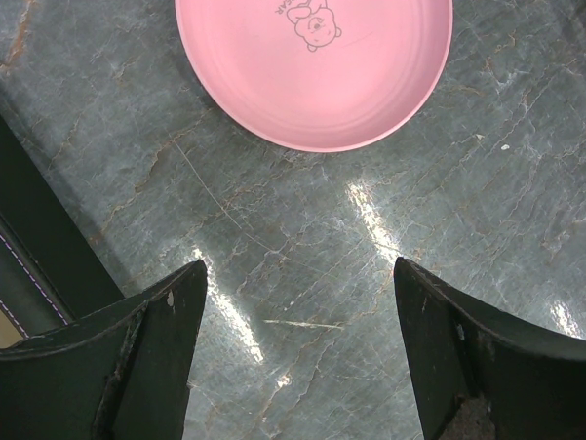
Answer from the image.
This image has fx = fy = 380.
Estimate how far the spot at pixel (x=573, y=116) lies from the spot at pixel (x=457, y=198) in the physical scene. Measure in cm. 13
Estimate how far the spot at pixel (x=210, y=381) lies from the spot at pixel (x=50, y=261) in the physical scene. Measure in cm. 16
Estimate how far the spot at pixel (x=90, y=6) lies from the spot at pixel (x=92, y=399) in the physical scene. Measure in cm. 29
